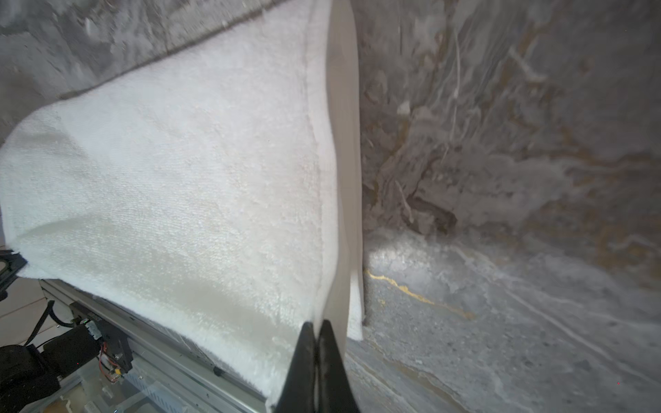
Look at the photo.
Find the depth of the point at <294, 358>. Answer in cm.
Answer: 7.7
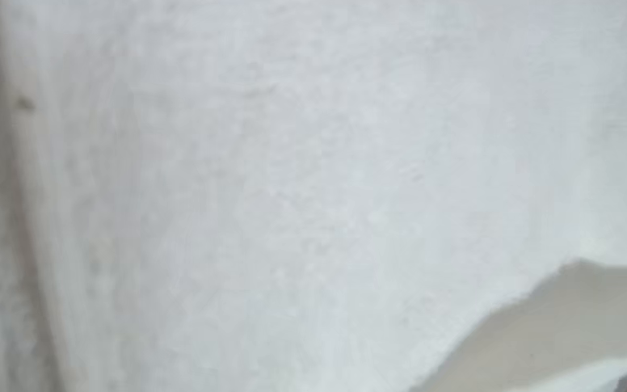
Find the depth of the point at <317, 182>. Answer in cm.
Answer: 9.0
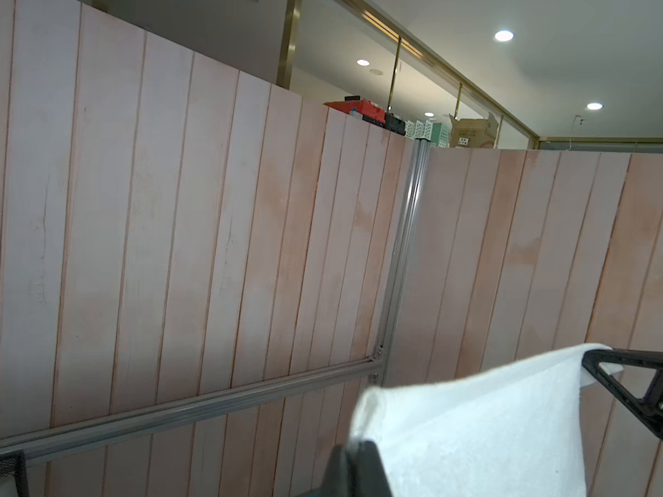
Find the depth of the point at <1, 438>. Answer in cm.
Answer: 53.3
